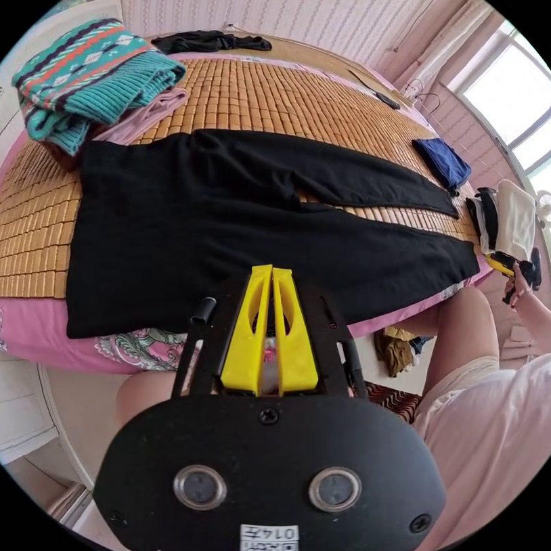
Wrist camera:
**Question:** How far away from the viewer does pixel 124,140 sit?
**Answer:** 262 mm.

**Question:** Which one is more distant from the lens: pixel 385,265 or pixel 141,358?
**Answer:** Pixel 385,265.

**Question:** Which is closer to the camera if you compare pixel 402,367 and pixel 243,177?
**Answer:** Pixel 243,177.

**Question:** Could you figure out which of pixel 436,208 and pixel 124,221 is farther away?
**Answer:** Pixel 436,208.

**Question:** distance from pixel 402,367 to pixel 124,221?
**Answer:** 1394 mm.

